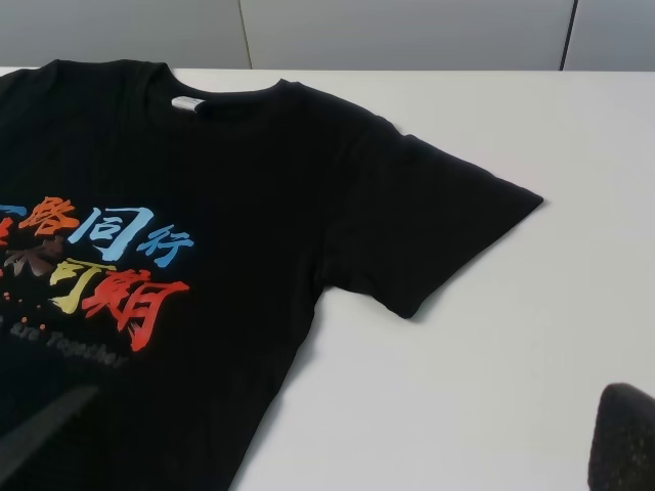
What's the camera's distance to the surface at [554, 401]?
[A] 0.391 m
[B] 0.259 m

[A]

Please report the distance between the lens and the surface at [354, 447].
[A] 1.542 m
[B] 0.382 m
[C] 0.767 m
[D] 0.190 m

[B]

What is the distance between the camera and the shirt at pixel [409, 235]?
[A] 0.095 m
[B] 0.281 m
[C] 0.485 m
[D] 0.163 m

[C]

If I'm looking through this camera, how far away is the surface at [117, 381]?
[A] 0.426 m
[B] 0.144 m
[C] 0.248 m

[A]

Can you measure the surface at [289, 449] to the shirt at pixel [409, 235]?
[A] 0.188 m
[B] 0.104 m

[A]

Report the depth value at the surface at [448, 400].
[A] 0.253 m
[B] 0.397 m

[B]

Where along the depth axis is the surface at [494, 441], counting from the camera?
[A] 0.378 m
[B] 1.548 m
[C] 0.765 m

[A]

